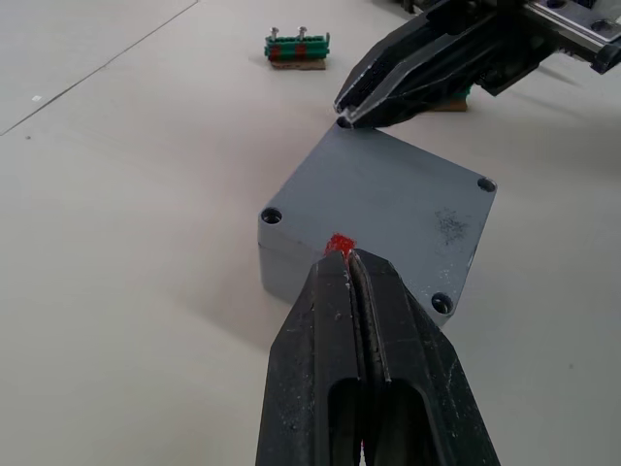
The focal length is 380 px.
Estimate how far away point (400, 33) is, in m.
0.162
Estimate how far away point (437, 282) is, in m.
0.130
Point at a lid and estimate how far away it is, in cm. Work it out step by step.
Location: (387, 209)
Edges: (291, 176), (474, 250)
Size in the image = √((474 − 291)² + (250 − 176)²) = 197 px
Physical size ≈ 7.4 cm
Distance = focal length × physical size / size in the image = 380 × 7.4 / 197 = 14.3 cm
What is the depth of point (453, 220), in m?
0.145
